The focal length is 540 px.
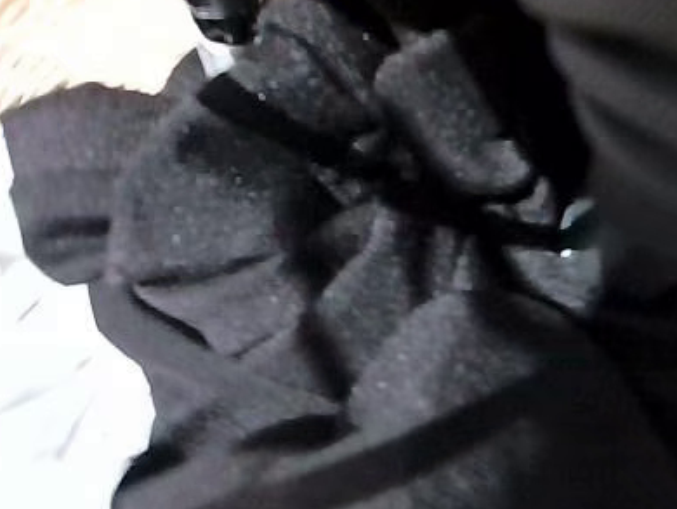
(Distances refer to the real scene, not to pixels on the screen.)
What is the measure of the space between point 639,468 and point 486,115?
0.052 m

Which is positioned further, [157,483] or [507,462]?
[157,483]

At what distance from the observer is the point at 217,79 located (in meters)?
0.091

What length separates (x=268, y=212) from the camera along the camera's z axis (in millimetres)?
86

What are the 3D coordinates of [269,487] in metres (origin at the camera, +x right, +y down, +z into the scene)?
(-0.011, 0.036, 0.082)

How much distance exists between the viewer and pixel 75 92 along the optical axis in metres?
0.108

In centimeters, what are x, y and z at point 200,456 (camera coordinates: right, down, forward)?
(-2.4, 3.5, 9.2)

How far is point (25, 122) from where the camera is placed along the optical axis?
11.0 centimetres

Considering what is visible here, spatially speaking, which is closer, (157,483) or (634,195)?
(634,195)

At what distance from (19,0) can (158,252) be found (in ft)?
0.574

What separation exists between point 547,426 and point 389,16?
6.1 centimetres

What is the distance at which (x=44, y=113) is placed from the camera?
4.29 inches

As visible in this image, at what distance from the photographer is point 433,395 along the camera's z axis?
2.83 inches

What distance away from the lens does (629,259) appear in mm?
76

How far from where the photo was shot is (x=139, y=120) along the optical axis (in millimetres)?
103

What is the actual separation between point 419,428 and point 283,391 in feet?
0.079

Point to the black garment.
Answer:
(381, 435)
